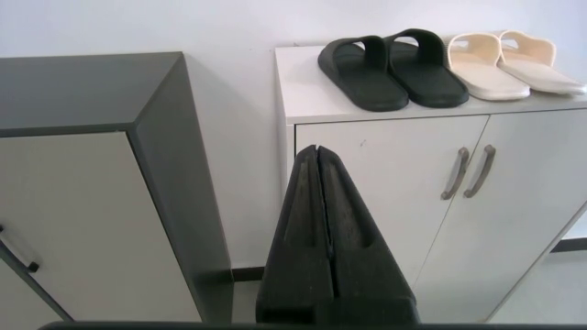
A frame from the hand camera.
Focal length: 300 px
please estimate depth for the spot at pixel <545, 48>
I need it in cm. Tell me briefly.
From where the picture was taken, the spot at pixel <545, 48> is about 38.2 centimetres away.
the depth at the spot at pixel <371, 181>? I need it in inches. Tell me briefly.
The camera sees the spot at pixel <371, 181> at a depth of 15.1 inches.
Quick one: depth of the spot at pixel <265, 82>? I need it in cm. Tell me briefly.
Along the camera's viewing axis, the spot at pixel <265, 82> is 54.6 centimetres out.
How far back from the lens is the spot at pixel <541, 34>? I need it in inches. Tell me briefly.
In this image, the depth of the spot at pixel <541, 34> is roughly 22.1 inches.
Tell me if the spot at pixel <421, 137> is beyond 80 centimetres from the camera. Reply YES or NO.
NO
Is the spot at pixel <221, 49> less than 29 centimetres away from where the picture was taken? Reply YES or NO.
NO
